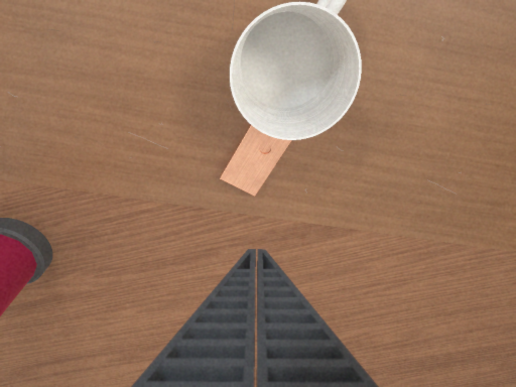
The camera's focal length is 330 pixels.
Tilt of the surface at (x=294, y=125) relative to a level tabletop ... 87°
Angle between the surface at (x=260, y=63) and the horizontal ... 0°
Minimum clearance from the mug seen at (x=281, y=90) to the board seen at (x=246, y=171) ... 1 centimetre
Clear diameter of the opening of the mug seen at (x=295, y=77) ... 9 centimetres
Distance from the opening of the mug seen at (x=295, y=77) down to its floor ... 8 centimetres
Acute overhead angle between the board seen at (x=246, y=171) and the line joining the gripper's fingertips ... 60°
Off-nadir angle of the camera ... 29°
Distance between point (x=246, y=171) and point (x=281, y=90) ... 9 centimetres
